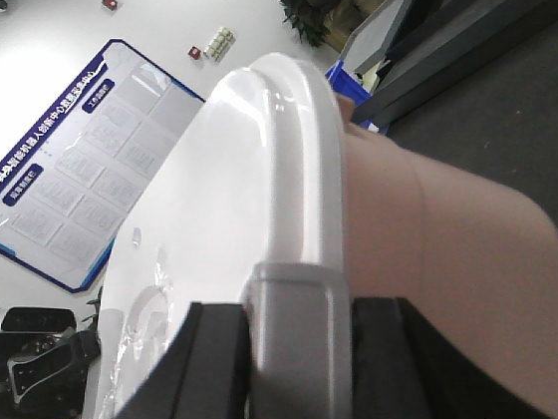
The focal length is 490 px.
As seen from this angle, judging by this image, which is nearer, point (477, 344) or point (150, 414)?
point (150, 414)

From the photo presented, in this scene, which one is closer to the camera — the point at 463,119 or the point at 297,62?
the point at 297,62

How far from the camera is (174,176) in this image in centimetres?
21.4

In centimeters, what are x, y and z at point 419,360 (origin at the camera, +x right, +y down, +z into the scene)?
(2.4, 2.6, 8.5)

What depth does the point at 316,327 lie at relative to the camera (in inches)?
3.82

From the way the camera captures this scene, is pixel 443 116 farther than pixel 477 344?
Yes

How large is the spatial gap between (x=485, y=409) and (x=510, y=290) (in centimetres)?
8.0

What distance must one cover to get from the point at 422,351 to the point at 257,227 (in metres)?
0.049

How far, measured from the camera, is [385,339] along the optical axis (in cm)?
9.1

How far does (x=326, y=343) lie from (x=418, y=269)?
4.4 cm

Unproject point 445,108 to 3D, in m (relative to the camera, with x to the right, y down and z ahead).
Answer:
(0.279, -0.169, 0.817)

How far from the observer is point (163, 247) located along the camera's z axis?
7.72 inches

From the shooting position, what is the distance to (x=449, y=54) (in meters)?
0.842

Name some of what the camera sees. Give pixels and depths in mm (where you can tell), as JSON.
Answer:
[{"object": "lid", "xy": [234, 200], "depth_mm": 143}, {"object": "blue bin", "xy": [358, 79]}]

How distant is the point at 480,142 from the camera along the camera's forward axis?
28.37 inches

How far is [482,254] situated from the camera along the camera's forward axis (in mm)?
141

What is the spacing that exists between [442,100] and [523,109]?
22.0cm

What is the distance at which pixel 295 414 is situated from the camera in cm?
9.0
